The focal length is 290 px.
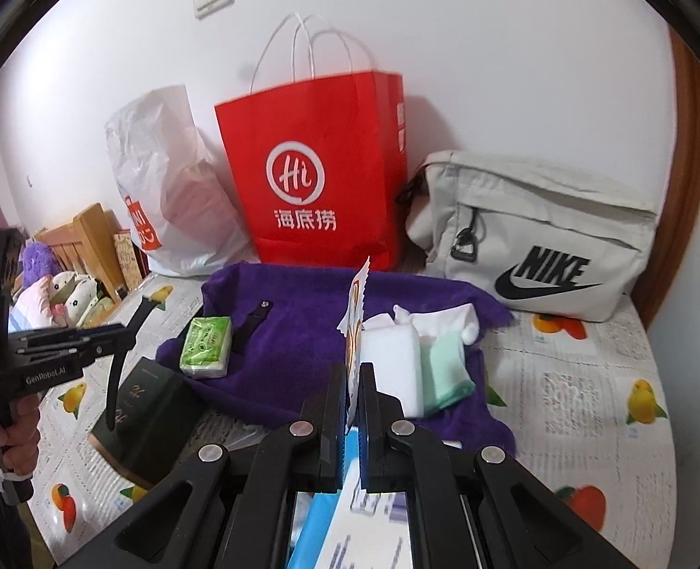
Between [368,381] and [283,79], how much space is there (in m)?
0.471

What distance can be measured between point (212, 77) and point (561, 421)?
0.717 metres

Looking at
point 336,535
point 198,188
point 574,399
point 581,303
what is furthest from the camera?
point 198,188

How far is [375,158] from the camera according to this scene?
30.1cm

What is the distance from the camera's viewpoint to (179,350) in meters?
0.297

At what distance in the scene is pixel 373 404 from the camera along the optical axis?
88 millimetres

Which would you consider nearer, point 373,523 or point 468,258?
point 373,523

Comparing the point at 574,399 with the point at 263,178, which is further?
the point at 263,178

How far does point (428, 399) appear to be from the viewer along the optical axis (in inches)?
8.42

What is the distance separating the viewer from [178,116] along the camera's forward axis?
315 mm

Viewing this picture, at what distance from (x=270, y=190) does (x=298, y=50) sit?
241 mm

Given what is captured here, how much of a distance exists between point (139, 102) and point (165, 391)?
1.243ft

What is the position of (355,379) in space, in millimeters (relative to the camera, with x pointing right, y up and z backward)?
(2, -36, -106)

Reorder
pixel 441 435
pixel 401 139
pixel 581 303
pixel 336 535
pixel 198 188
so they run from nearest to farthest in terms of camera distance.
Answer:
pixel 336 535 < pixel 441 435 < pixel 581 303 < pixel 401 139 < pixel 198 188

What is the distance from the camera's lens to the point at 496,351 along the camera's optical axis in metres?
0.288

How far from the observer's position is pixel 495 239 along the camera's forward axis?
0.294 meters

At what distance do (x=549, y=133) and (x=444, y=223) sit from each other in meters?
0.229

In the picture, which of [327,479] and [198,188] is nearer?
[327,479]

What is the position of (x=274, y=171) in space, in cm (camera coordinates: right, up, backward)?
(-9.8, 14.8, -35.1)

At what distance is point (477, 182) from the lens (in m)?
0.285

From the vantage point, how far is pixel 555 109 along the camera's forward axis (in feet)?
0.913

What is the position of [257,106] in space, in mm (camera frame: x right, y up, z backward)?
(-115, 223, -299)

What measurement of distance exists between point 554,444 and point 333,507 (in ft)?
0.682
